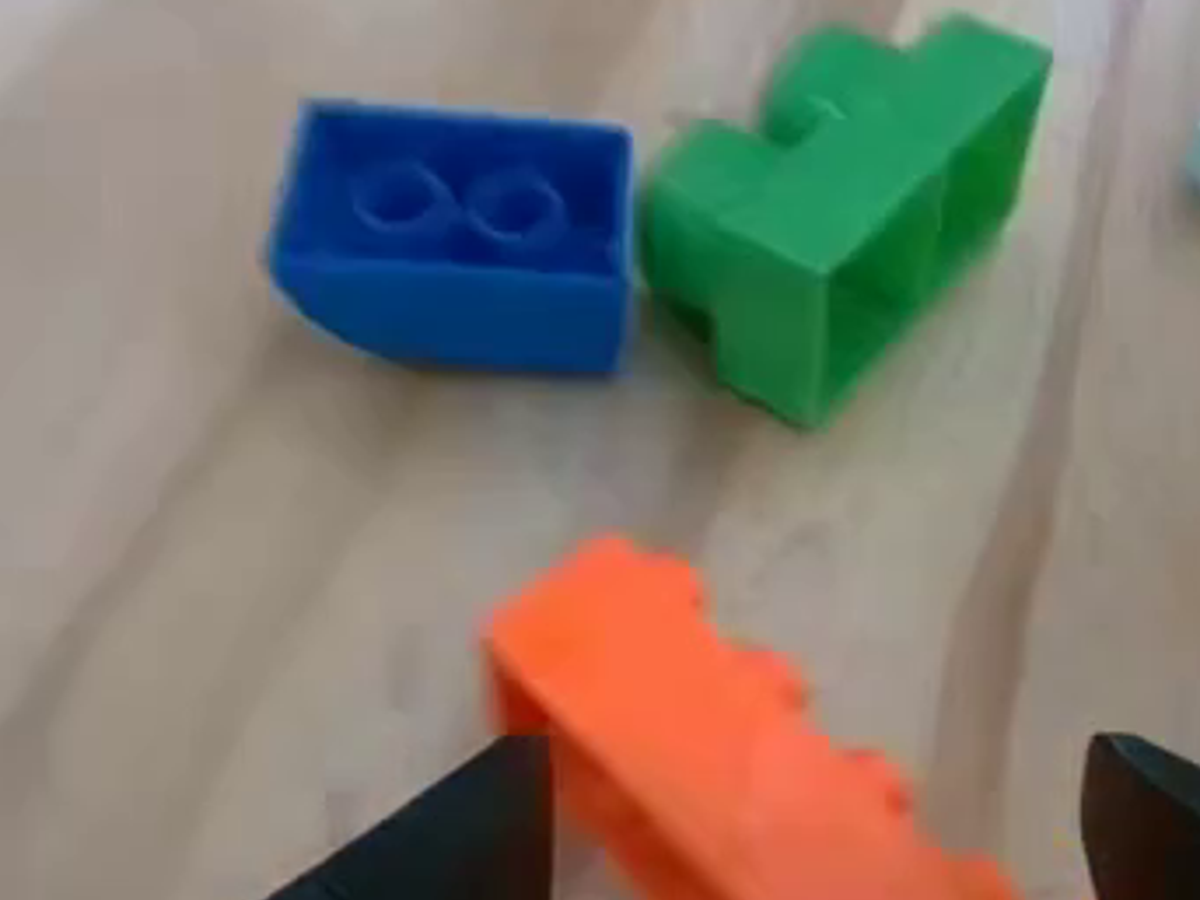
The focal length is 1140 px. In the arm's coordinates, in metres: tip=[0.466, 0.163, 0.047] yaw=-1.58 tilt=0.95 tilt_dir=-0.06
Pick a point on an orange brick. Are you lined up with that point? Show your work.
Orange brick: at (771, 870)
Spot straight below the gripper: (832, 782)
Error right in the image ~ -0.007 m
Error up in the image ~ -0.009 m
Image right, in the arm's axes = (cos(yaw), sin(yaw)) = (cos(-1.58), sin(-1.58)) = (-0.009, -1.000)
Image up, in the arm's axes = (-sin(yaw), cos(yaw)) = (1.000, -0.009)
Move = error right * image right + error up * image up = -0.007 * (-0.009, -1.000) + (-0.009) * (1.000, -0.009) = (-0.009, 0.007) m
New position = tip + move = (0.466, 0.163) + (-0.009, 0.007) = (0.457, 0.170) m
Distance to move = sqrt((-0.009)**2 + 0.007**2) = 0.011 m
Lined up (within 0.02 m)? 0.011 < 0.02, so yes
